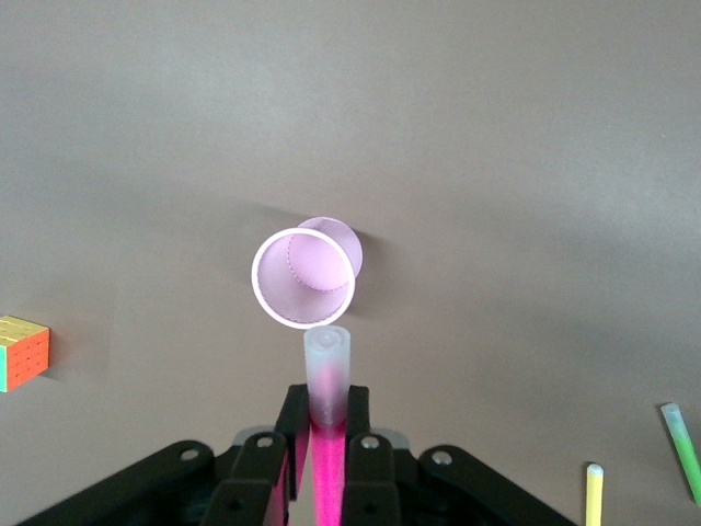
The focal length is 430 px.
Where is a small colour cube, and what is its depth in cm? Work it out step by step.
Position in the image: (23, 339)
Edge pixels: (24, 320), (24, 381)
Size in pixels = 381 − 320 = 61 px
True size ≈ 7.4 cm
Depth = focal length × true size ÷ size in pixels = 430 × 7.4 ÷ 61 = 52.2 cm
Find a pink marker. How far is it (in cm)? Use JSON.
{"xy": [326, 342], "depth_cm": 14.1}
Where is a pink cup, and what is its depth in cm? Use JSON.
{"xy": [308, 265], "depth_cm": 45.7}
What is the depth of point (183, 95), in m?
0.43
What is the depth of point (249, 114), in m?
0.43
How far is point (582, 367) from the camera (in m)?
0.45
